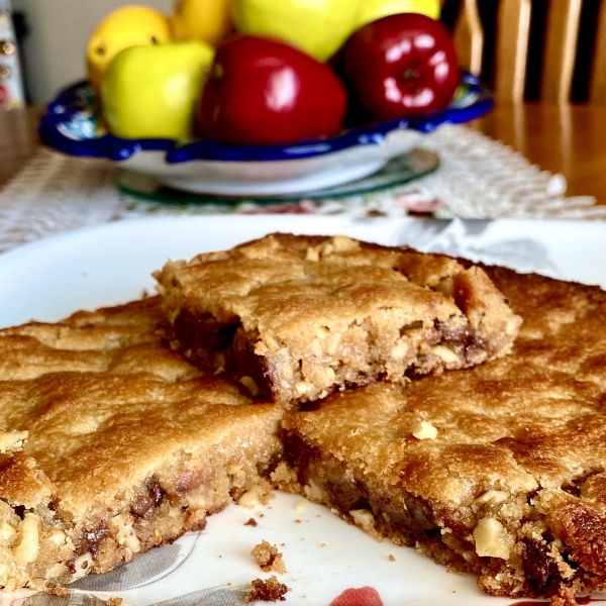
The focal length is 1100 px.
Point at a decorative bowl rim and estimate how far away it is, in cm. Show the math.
Pixel: (83, 132)
Edge pixels: (42, 136), (491, 108)
Span in pixels = sqrt((491 - 42)^2 + (136 - 108)^2) = 450 px
Real span ≈ 25.0 cm
Distance from the camera = focal length * real span / span in pixels = 1100 * 25.0 / 450 = 61.1 cm
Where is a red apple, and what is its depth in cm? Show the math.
Pixel: (270, 94)
Edge pixels: (204, 89), (346, 101)
Span in pixels = sqrt((346 - 204)^2 + (101 - 89)^2) = 143 px
Real span ≈ 7.9 cm
Distance from the camera = focal length * real span / span in pixels = 1100 * 7.9 / 143 = 60.8 cm
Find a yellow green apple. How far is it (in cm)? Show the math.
Pixel: (155, 90)
Edge pixels: (107, 124), (212, 48)
Span in pixels = sqrt((212 - 107)^2 + (124 - 48)^2) = 130 px
Real span ≈ 7.4 cm
Distance from the camera = focal length * real span / span in pixels = 1100 * 7.4 / 130 = 62.6 cm
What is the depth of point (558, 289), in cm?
49.5
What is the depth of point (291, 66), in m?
0.608
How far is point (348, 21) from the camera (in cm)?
65.0
